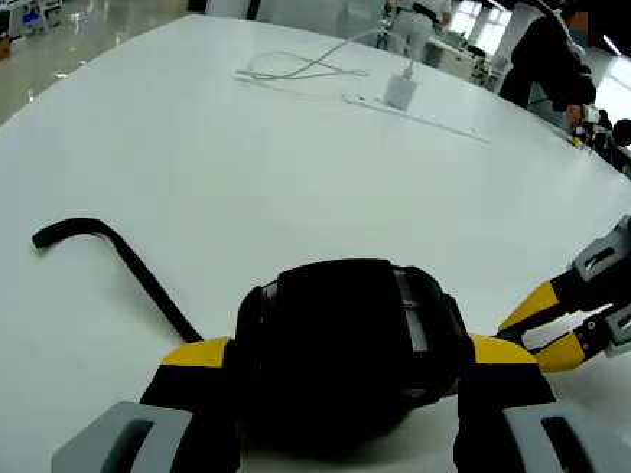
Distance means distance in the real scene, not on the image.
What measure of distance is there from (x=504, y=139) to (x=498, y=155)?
0.460ft

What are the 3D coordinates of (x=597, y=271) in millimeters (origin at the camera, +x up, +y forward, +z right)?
(-31, 139, 185)

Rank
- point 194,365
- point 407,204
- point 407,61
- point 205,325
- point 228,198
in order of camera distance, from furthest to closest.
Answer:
point 407,61
point 407,204
point 228,198
point 205,325
point 194,365

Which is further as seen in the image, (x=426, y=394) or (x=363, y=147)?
(x=363, y=147)

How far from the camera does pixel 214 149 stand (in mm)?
262

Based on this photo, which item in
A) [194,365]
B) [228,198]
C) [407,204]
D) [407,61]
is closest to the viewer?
[194,365]

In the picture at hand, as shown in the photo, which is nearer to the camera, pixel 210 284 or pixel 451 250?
pixel 210 284

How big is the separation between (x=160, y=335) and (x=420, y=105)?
55.1cm

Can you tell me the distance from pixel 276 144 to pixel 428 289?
23.7 centimetres

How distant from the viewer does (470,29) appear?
4.596m

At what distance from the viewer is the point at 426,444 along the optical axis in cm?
12.7

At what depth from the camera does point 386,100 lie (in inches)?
17.65

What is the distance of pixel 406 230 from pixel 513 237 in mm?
138

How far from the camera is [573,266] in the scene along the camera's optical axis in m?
0.157

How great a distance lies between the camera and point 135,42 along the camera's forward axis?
1.463 ft

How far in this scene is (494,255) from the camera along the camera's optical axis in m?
0.249

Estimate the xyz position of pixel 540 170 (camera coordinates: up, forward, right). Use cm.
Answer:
(12.1, 47.5, 44.2)

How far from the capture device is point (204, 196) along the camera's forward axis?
21.9 cm

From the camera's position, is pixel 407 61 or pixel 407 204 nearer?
pixel 407 204

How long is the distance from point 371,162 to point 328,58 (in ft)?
1.407

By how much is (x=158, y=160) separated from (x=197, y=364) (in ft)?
0.660

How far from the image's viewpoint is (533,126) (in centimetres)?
80.7

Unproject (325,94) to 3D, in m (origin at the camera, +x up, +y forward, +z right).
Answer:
(0.213, 0.425, 0.011)
